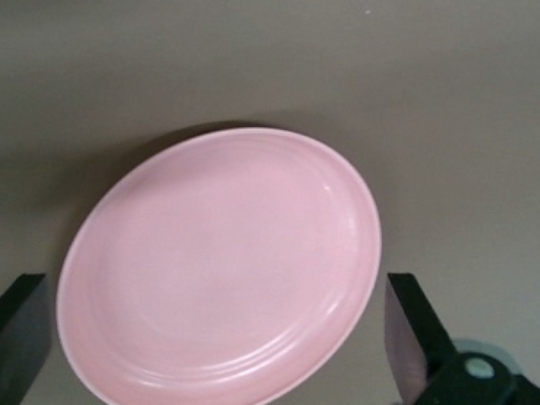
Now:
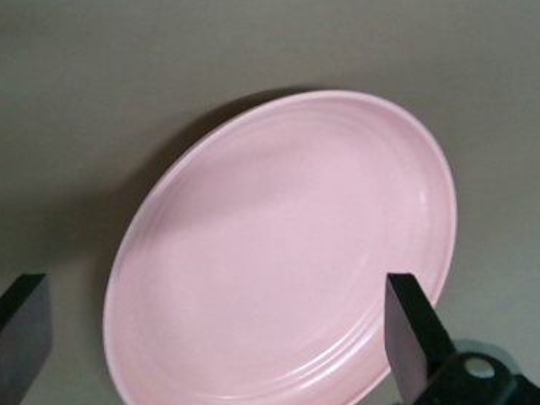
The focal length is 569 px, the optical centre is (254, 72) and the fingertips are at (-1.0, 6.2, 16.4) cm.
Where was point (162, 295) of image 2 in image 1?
[114, 280]
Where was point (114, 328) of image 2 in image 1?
[68, 304]
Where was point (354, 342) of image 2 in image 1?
[289, 341]
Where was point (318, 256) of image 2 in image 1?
[256, 263]
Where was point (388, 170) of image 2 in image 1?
[322, 196]
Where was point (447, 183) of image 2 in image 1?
[372, 214]
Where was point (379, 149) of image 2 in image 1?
[313, 179]
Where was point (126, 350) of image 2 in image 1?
[77, 324]
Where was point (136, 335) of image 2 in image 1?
[89, 312]
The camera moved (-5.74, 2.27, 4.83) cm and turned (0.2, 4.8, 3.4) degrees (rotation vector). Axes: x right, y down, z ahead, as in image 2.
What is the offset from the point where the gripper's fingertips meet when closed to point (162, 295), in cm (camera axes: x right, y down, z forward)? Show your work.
In image 1: (114, 280)
Lens distortion: small
With the camera's turn undone = (114, 280) rotated by (-0.2, -4.8, -3.4) degrees = (75, 297)
Parallax in x = 75 − 162 = -87 px
Pixels from centre = 75 − 254 = -179 px
Depth = (focal length × move right − pixels from centre × move ahead) ÷ parallax = (569 × (-5.74) − (-179) × 4.83) ÷ (-87) = (-3266.06 − (-864.57)) ÷ (-87) = -2401.49 ÷ (-87) = 27.6 cm
Right of the camera = (x − centre x) × depth ÷ focal length = (162 − 254) × 27.6 ÷ 569 = -4.5 cm
Down from the camera = (y − centre y) × depth ÷ focal length = (295 − 72) × 27.6 ÷ 569 = 10.8 cm
Offset = (right, down, depth) − fingertips = (-4.5, 10.8, 27.6) − (-1.0, 6.2, 16.4) = (-3.5, 4.6, 11.2) cm
If I closed now, would that point be between the fingertips? no
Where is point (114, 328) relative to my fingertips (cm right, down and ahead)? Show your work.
In image 1: (68, 304)
Lens distortion: small
With the camera's turn undone = (68, 304) rotated by (-0.2, -4.8, -3.4) degrees = (28, 326)
Parallax in x = 28 − 114 = -86 px
Pixels from centre = 28 − 254 = -226 px
Depth = (focal length × move right − pixels from centre × move ahead) ÷ parallax = (569 × (-5.74) − (-226) × 4.83) ÷ (-86) = (-3266.06 − (-1091.58)) ÷ (-86) = -2174.48 ÷ (-86) = 25.3 cm
Right of the camera = (x − centre x) × depth ÷ focal length = (114 − 254) × 25.3 ÷ 569 = -6.2 cm
Down from the camera = (y − centre y) × depth ÷ focal length = (328 − 72) × 25.3 ÷ 569 = 11.4 cm
Offset = (right, down, depth) − fingertips = (-6.2, 11.4, 25.3) − (-1.0, 6.2, 16.4) = (-5.2, 5.2, 8.9) cm
If I closed now, would that point be between the fingertips? no
